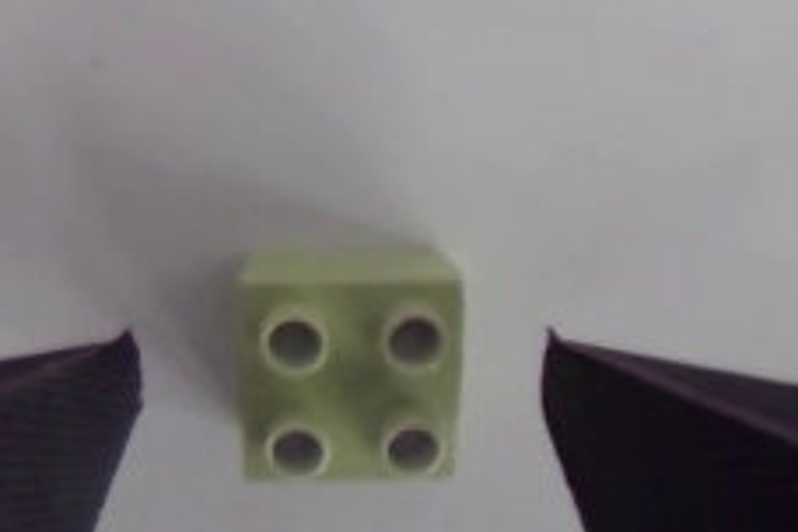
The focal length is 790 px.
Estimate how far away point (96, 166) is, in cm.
12.4
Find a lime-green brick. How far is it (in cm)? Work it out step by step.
Location: (376, 390)
Opposite edges: (243, 365), (460, 365)
Size in the image = 460 - 243 = 217 px
Real size ≈ 3.0 cm
Distance from the camera = focal length * real size / size in the image = 790 * 3.0 / 217 = 10.9 cm
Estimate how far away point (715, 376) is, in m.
0.074
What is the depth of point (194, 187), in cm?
12.5
